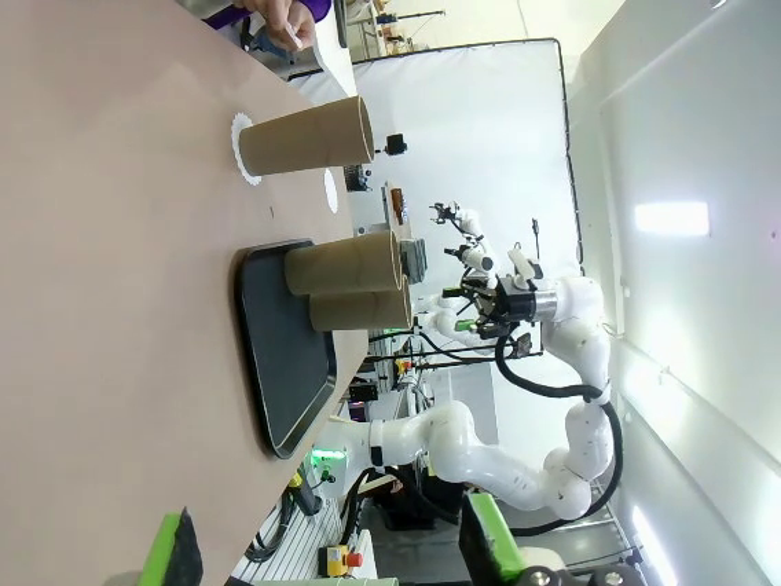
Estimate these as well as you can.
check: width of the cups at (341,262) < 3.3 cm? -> No.
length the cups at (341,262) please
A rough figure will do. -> About 16 cm.
